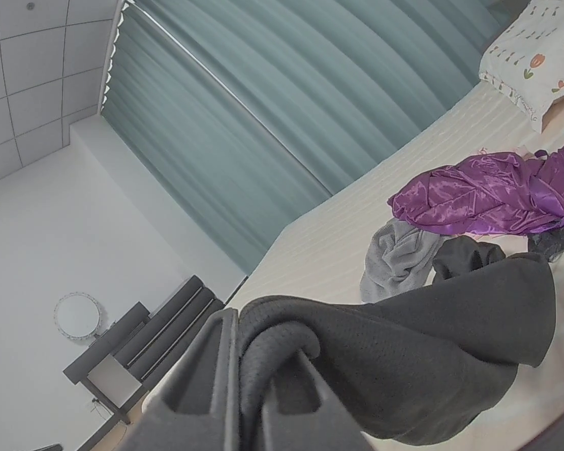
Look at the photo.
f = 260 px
Input: Tell me which of the surface at column 166, row 174 and the surface at column 252, row 196 is more distant from the lens.
Output: The surface at column 166, row 174.
Input: Report the depth value at the surface at column 24, row 298. Report lengths in m.
Output: About 1.90 meters.
Input: quick q: the surface at column 214, row 221 under 5.2 meters from the cam? Yes or no?
Output: Yes.
